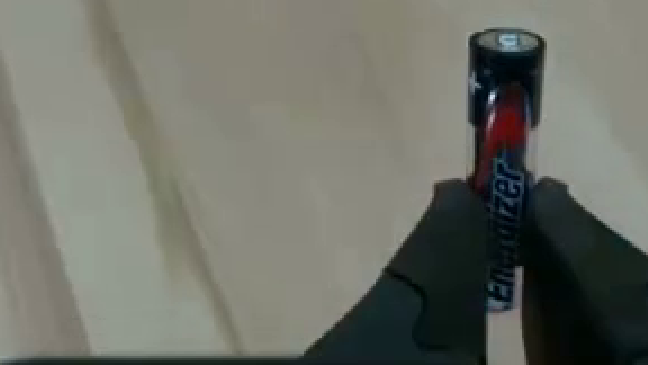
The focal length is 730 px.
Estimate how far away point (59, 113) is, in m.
0.27
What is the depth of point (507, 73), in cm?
10.1
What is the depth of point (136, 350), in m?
0.24
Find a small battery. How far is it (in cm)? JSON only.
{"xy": [507, 50], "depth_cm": 10.1}
